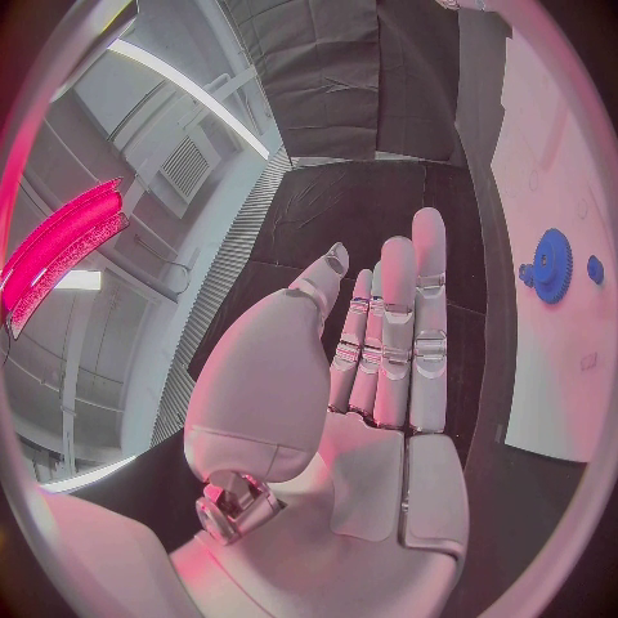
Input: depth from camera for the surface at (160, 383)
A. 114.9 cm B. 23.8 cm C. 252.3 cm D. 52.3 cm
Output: A
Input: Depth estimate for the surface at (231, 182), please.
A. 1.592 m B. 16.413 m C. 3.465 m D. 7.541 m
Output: A
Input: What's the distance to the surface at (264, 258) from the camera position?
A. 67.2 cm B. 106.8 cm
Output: B
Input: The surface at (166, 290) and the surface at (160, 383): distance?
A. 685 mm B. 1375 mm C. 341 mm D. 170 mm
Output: A
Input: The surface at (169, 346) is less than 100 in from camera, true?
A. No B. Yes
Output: B
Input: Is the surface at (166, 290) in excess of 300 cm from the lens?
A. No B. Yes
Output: A
